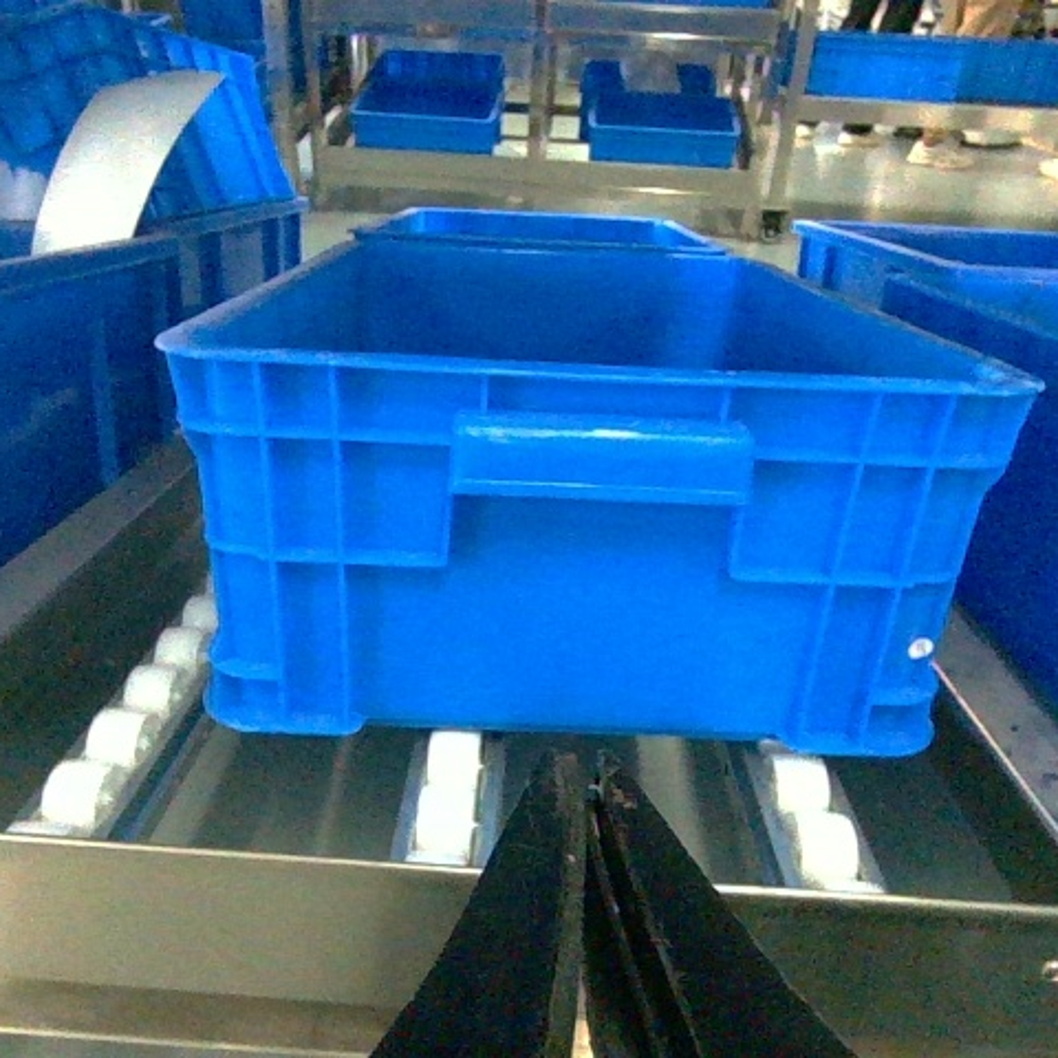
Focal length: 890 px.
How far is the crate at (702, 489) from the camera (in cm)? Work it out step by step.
Actual size ≈ 29.2 cm
Endpoints: (198, 469), (982, 501)
Apparent size = √((982 - 198)² + (501 - 469)²) = 785 px
Distance = focal length × actual size / apparent size = 890 × 29.2 / 785 = 33.1 cm
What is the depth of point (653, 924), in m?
0.075
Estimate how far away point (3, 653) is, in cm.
40.4
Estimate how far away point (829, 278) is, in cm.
95.9
